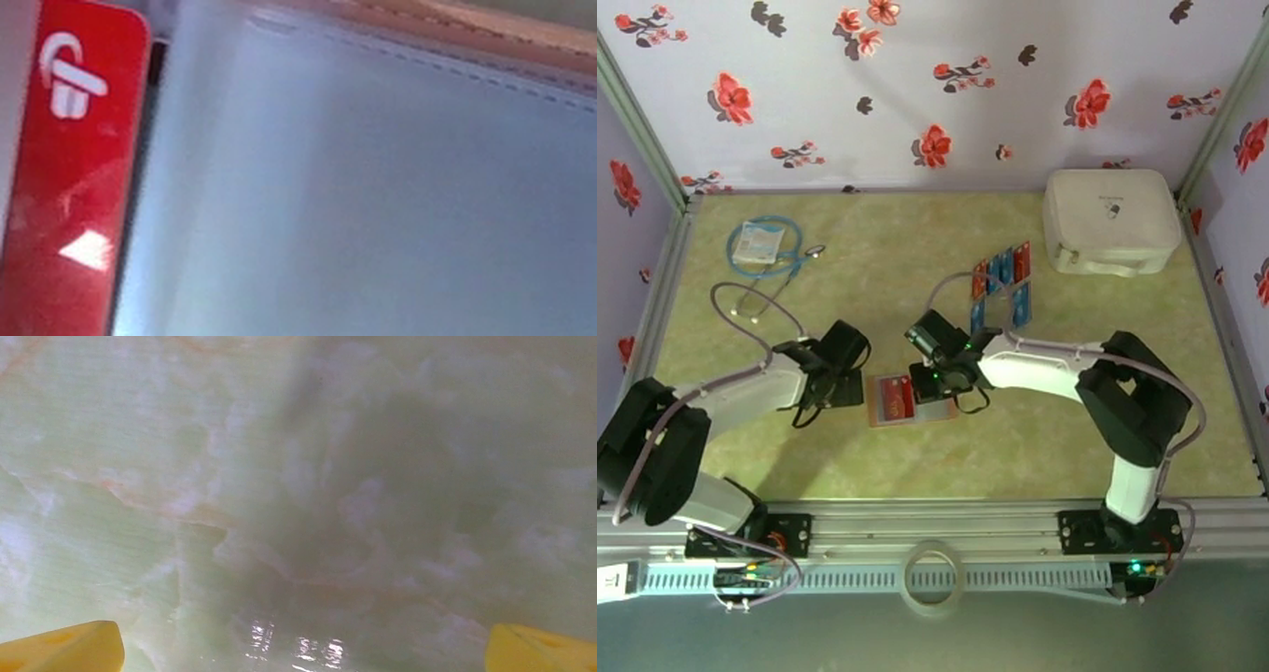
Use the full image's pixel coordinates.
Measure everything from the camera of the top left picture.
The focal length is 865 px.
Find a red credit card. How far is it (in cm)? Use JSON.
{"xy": [71, 217], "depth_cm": 11.5}
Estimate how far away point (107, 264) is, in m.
0.115
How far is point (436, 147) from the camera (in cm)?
10.3
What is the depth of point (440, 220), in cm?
10.3
